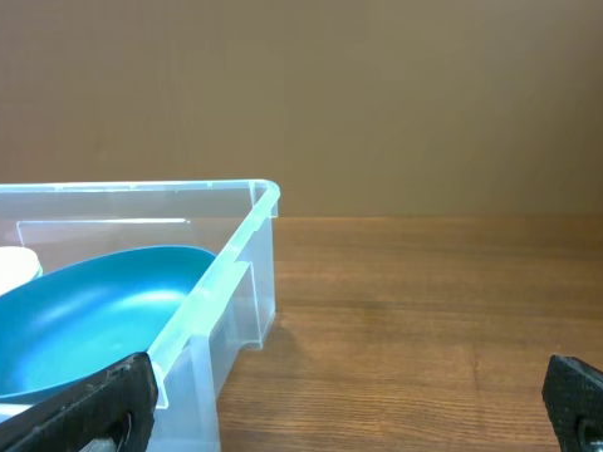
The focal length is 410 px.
What advance is still needed to bring the fingertips level with the blue bowl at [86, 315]?

23.3 cm ahead.

Are my finger tips less than 30 cm off from the container at [78, 221]? (yes/no)

No.

Is the blue bowl on the left or right of the gripper as seen in the photo?

My answer: left.

